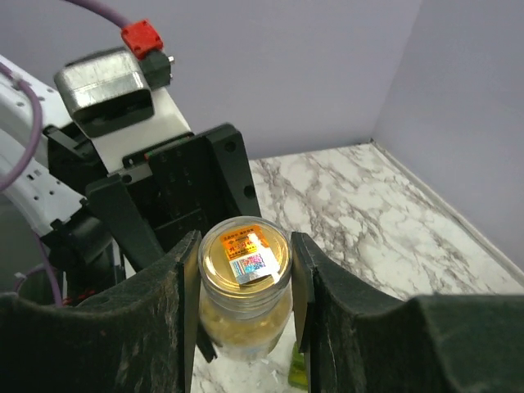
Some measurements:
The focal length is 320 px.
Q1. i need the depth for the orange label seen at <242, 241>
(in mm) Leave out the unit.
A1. 139

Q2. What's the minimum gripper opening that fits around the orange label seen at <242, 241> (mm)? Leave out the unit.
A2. 17

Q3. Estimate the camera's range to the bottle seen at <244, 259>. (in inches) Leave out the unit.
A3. 5.2

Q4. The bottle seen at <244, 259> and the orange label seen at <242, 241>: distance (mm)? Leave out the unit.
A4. 9

